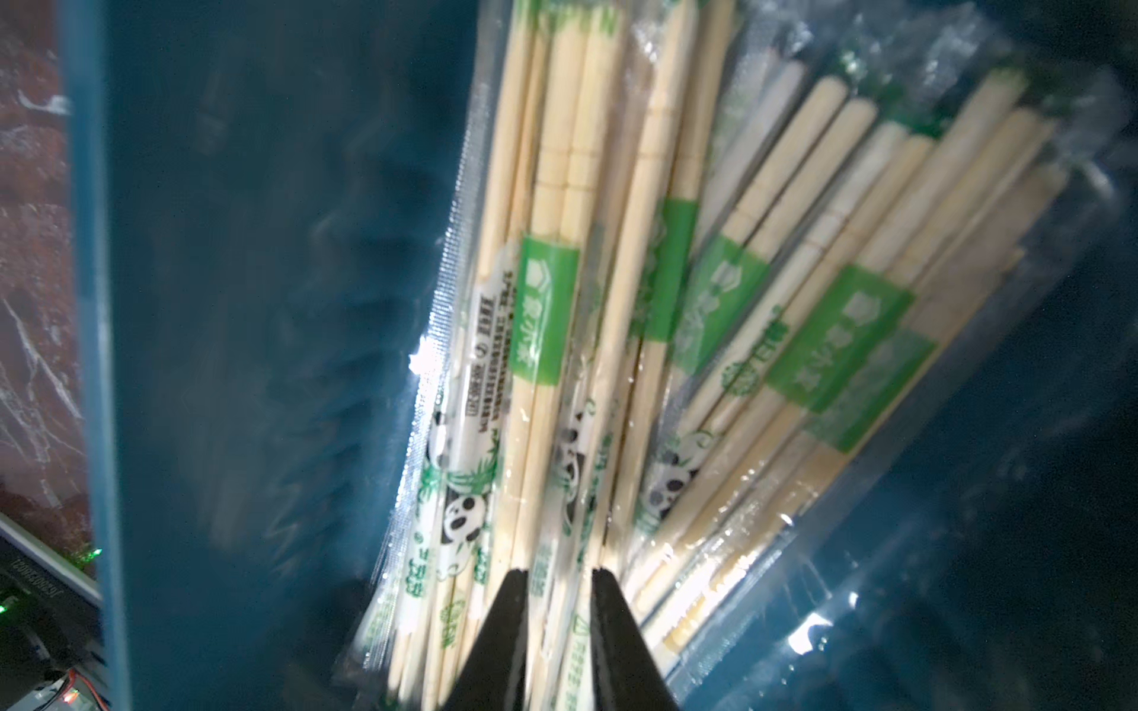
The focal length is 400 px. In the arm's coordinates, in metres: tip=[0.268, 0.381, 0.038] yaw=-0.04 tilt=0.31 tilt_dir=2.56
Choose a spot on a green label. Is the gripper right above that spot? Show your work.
Green label: pixel (543, 312)
Going straight down, the gripper lands at: (565, 566)
Gap right in the picture ≈ -0.003 m
Gap up in the picture ≈ 0.062 m
Picture right, in the arm's axes = (cos(yaw), sin(yaw)) = (cos(-0.04), sin(-0.04)) = (0.999, -0.040)
Picture up, in the arm's axes = (-sin(yaw), cos(yaw)) = (0.040, 0.999)
Move = gap right × picture right + gap up × picture up = -0.003 × (0.999, -0.040) + 0.062 × (0.040, 0.999) = (-0.001, 0.062) m
Goal = tip + move = (0.268, 0.381) + (-0.001, 0.062) = (0.267, 0.443) m
Length of the move = √((-0.001)² + 0.062²) = 0.062 m
Lined up (within 0.02 m)? 0.062 ≥ 0.02, so no
